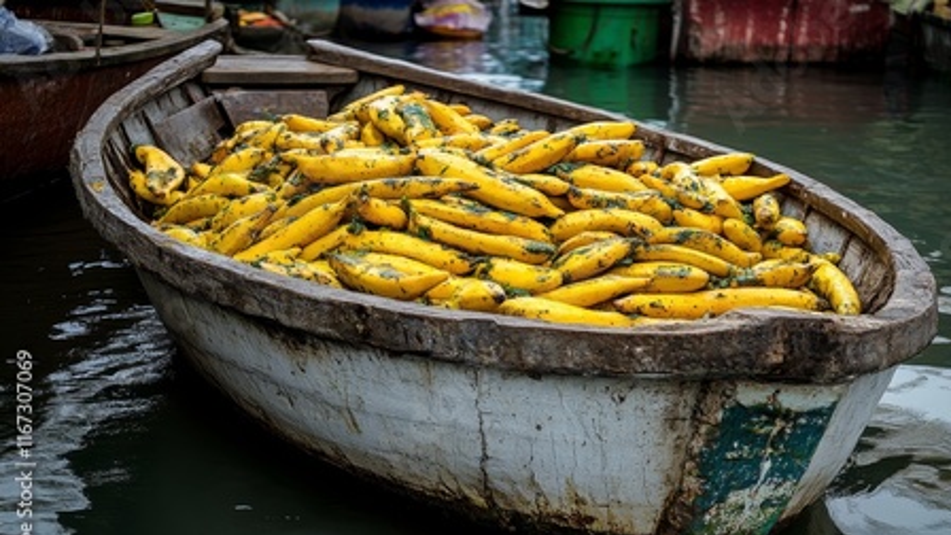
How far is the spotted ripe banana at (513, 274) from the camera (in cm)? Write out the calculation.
Edge pixels: (477, 266), (562, 284)
Real size: about 27.2 cm
Size in the image = sqrt((562 - 477)^2 + (284 - 266)^2) = 87 px
Focal length: about 1180 px
Depth = focal length * real size / size in the image = 1180 * 27.2 / 87 = 368.9 cm
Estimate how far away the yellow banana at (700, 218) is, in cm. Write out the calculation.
Edge pixels: (672, 214), (722, 224)
Real size: about 17.9 cm
Size in the image = sqrt((722 - 672)^2 + (224 - 214)^2) = 51 px
Depth = focal length * real size / size in the image = 1180 * 17.9 / 51 = 414.2 cm
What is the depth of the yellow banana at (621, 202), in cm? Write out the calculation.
Edge pixels: (568, 192), (672, 209)
Real size: about 37.5 cm
Size in the image = sqrt((672 - 568)^2 + (209 - 192)^2) = 105 px
Depth = focal length * real size / size in the image = 1180 * 37.5 / 105 = 421.4 cm
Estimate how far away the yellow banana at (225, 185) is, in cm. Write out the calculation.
Edge pixels: (198, 186), (269, 189)
Real size: about 29.4 cm
Size in the image = sqrt((269 - 198)^2 + (189 - 186)^2) = 71 px
Depth = focal length * real size / size in the image = 1180 * 29.4 / 71 = 488.6 cm
